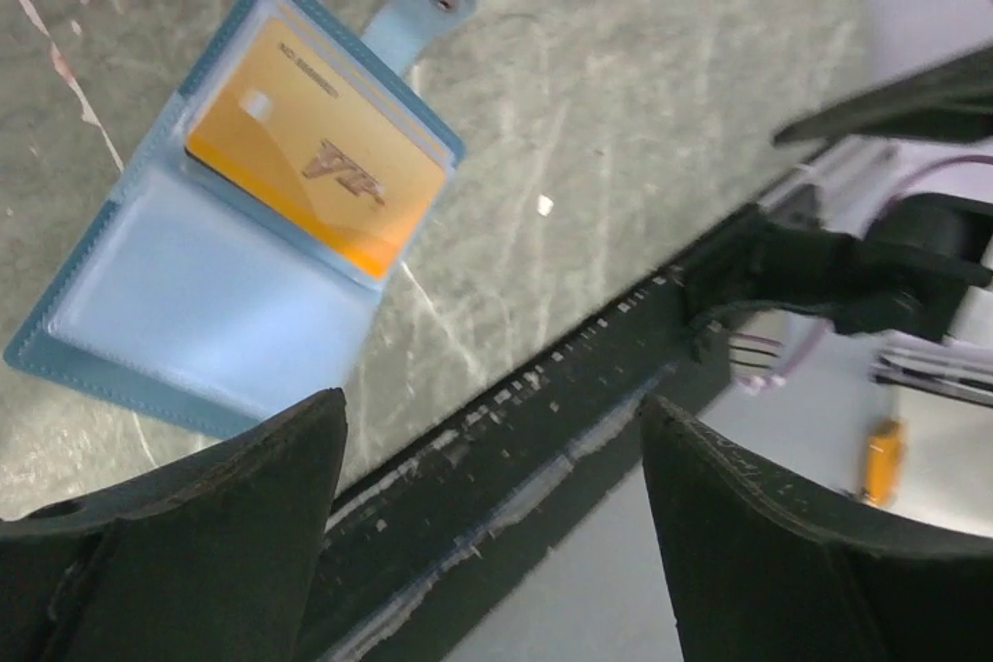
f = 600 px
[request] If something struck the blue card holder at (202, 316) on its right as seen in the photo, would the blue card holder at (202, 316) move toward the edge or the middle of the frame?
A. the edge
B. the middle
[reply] A
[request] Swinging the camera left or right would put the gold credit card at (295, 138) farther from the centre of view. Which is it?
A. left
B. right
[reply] B
